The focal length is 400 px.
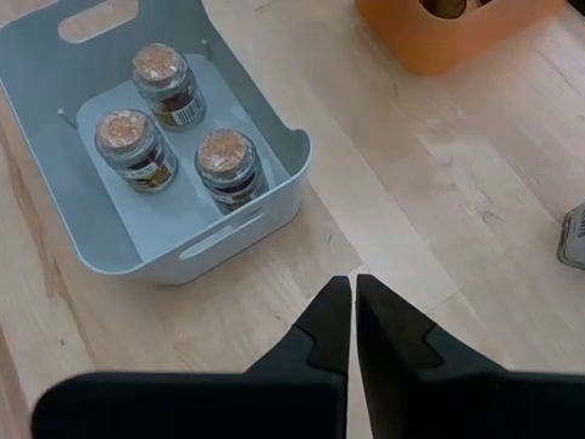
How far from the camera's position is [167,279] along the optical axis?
24.5 cm

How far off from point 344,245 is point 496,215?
0.382 ft

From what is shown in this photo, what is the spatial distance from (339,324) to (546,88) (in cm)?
34.6

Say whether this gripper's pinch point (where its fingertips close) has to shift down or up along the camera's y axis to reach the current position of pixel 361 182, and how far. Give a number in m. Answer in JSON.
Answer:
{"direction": "up", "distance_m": 0.047}

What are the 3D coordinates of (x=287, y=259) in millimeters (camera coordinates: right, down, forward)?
(-4, 28, 282)

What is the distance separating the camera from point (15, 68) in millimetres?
264

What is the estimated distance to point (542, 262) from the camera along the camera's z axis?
27.1 centimetres

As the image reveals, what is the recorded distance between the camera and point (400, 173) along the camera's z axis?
0.983 ft

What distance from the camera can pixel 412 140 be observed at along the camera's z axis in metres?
0.309

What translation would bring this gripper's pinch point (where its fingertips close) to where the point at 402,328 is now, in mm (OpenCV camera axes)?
(4, 1, -37)

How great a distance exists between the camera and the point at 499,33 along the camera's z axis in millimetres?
317

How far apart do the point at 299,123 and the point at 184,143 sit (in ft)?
0.301

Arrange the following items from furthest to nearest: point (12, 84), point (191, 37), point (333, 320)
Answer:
point (191, 37)
point (12, 84)
point (333, 320)

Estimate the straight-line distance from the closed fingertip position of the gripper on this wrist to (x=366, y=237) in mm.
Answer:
180

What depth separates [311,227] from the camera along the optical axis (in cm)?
28.9

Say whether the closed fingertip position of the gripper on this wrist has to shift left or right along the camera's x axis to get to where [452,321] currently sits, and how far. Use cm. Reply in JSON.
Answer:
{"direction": "right", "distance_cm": 9.2}

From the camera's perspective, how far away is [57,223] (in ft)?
0.979

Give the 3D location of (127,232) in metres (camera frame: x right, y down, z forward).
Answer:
(-0.119, 0.009, 0.292)

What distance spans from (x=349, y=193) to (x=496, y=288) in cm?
12.4

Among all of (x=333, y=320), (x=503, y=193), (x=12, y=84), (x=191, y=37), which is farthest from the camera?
(x=191, y=37)

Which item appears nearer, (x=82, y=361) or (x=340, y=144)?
(x=82, y=361)

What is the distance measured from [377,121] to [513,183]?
4.56 inches

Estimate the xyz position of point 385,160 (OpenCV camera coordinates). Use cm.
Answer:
(7.3, -4.6, 30.4)

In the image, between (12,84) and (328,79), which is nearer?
(12,84)

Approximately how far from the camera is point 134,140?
25.2 centimetres

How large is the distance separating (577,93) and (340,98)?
0.199 meters
